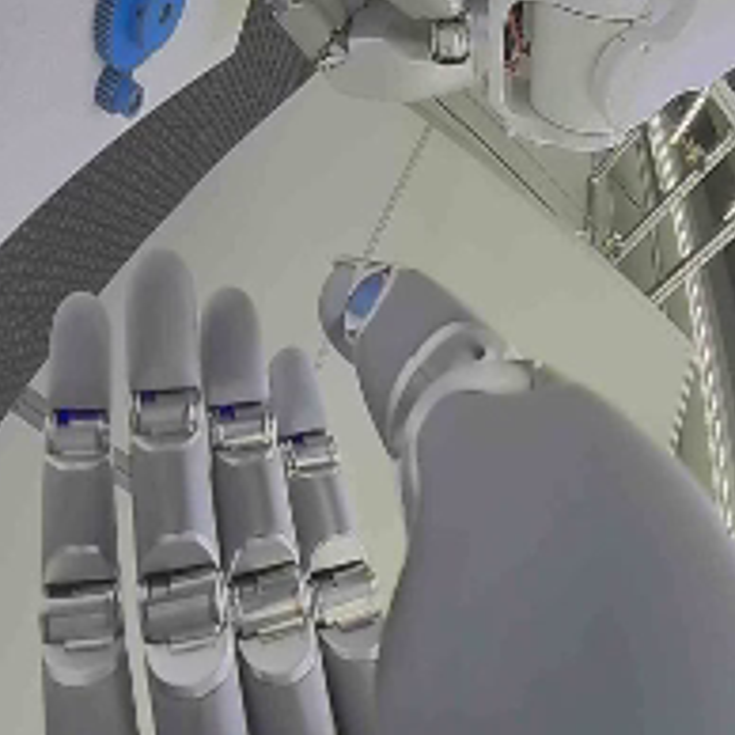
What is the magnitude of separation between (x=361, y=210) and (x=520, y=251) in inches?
17.46

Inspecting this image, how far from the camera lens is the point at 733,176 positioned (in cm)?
261.0

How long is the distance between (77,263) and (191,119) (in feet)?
0.472

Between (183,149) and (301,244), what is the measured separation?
0.887m

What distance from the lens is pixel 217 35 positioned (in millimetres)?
372

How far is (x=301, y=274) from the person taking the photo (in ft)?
4.380

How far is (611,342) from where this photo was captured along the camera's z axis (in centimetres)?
125.7

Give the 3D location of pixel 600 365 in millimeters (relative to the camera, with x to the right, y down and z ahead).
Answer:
(603, -17, 1256)

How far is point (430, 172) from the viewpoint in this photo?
1.410 m

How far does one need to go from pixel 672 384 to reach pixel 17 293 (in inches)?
56.66

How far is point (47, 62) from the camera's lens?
20.7cm

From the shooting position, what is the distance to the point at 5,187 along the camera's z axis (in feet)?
0.739

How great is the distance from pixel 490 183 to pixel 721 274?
7.282 feet

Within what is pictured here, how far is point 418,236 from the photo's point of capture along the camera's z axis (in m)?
1.399

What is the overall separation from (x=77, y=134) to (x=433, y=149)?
1.256 m

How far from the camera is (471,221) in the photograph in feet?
4.444

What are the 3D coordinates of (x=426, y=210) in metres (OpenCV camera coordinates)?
(0.155, -0.348, 1.401)

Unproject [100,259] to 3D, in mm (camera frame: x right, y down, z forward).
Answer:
(-222, -77, 403)
